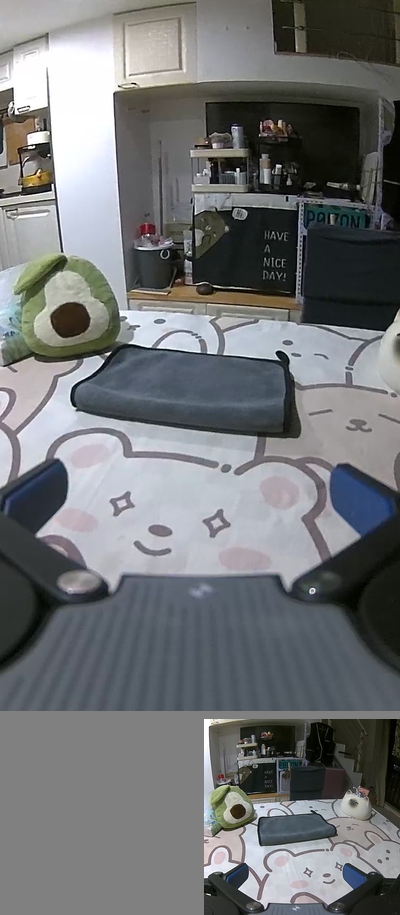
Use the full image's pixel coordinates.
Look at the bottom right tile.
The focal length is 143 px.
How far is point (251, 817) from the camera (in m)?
0.599
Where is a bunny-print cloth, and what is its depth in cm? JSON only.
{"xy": [219, 850], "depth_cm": 44.7}
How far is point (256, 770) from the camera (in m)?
1.984
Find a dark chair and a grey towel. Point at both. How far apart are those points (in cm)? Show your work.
Dark chair: pixel (307, 783), depth ≈ 136.4 cm
Grey towel: pixel (294, 829), depth ≈ 54.9 cm
Offset in the image plane ≈ 48.0 cm
Depth offset = 136.4 - 54.9 = 81.5 cm
Distance = sqrt(offset in the image plane^2 + depth offset^2) = sqrt(48.0^2 + 81.5^2) = 94.6 cm
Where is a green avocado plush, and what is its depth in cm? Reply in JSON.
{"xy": [231, 808], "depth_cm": 52.4}
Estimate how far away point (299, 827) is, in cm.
55.8
